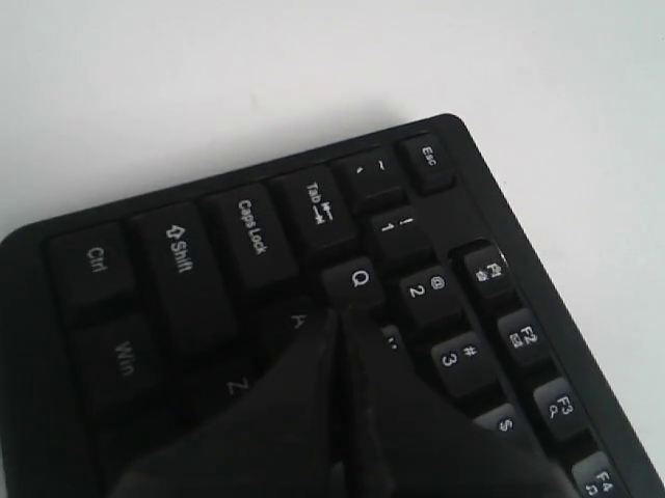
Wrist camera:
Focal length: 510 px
(1) Say whether the arm needs to shift left or right to align with the keyboard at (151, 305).
Solution: Hmm, left.
(2) How far ahead of the fingertips is the keyboard, measured along the gripper's pointing direction, in centimeters?
Solution: 0.9 cm ahead.
(3) Homework: in the wrist camera image, how far above or below the gripper axis is the keyboard, in centimeters?
Solution: Looks like 1.3 cm up.
